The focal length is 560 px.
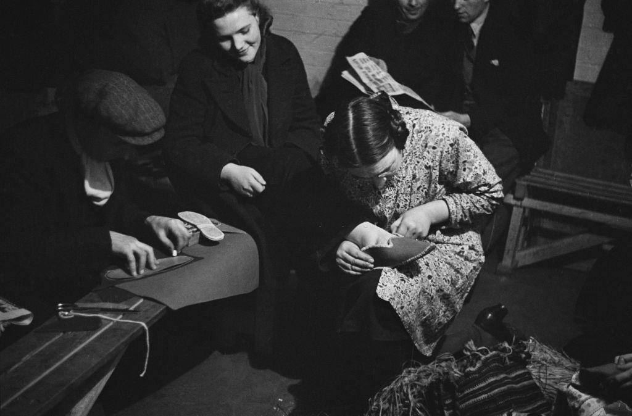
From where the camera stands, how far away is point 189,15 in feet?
11.0

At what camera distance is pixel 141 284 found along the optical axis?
2166mm

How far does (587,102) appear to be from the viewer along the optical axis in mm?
3295

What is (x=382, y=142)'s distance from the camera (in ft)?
7.09

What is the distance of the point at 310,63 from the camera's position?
371cm

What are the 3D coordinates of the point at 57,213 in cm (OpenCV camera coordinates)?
(-100, 2, 216)

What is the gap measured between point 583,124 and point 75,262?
2.89 m

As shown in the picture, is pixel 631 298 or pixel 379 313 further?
pixel 631 298

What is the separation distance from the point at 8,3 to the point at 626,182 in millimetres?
3359

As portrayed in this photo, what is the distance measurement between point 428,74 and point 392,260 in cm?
162

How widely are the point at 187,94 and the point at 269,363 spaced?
57.8 inches

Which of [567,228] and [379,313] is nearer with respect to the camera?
[379,313]

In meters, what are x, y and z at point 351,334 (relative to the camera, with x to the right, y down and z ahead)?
(0.16, 0.56, 2.43)

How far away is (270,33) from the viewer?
3035 mm

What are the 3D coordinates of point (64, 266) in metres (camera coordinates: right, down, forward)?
(-0.95, 0.22, 2.11)

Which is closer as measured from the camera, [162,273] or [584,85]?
[162,273]

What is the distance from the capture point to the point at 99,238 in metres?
2.14

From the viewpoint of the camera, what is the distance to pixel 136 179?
3.10m

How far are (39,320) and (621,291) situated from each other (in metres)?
2.71

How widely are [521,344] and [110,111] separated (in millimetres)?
2032

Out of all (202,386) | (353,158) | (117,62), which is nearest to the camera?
(353,158)

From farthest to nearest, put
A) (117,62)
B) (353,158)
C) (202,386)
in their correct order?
(117,62) > (202,386) > (353,158)

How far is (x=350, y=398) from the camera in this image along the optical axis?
8.70 ft
